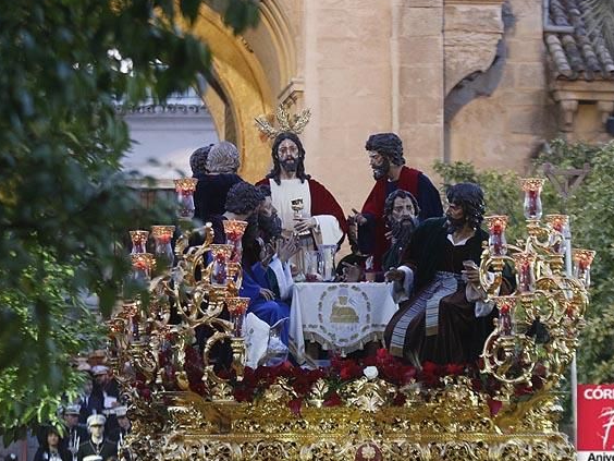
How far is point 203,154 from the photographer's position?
12.9m

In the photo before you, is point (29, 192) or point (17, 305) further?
point (17, 305)

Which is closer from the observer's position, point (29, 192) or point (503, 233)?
point (29, 192)

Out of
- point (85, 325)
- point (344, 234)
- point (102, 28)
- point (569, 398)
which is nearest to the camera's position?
point (102, 28)

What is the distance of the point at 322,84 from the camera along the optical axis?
21.7 metres

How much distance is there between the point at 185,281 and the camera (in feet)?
34.7

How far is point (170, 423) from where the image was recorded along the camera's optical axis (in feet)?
35.7

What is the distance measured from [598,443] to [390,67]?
6.53 m

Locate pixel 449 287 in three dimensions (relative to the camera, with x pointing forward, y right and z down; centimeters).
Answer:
(1124, 87, 35)

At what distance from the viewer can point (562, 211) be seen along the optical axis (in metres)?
20.6

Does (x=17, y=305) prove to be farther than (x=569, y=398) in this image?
No

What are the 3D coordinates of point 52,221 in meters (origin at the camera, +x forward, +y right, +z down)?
(5.84, -0.81, -0.03)

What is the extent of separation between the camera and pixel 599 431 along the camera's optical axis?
17.0 meters

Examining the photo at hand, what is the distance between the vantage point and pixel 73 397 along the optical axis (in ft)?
53.9

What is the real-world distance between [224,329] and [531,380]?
1811 millimetres

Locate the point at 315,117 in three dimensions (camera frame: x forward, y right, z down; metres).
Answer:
(21.64, 0.10, -1.34)

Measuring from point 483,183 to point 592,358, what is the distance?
2.41 metres

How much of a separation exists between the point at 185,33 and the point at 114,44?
25 cm

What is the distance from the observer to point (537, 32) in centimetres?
2289

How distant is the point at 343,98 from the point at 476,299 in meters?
11.0

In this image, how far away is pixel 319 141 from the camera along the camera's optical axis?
70.6 ft

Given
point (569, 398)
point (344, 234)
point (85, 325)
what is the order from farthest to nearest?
1. point (569, 398)
2. point (85, 325)
3. point (344, 234)

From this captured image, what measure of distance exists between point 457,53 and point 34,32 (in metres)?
16.5
